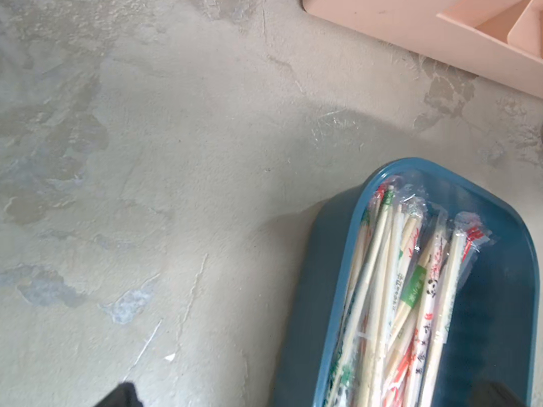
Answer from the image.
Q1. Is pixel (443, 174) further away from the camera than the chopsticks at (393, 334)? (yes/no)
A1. No.

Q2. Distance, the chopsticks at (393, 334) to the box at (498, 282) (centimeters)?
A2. 9 cm.

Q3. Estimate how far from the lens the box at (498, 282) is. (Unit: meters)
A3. 0.23 m.

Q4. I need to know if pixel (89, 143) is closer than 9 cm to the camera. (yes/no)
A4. No.

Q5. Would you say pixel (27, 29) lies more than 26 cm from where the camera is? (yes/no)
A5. No.

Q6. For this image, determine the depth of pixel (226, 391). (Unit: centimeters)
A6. 20 cm.

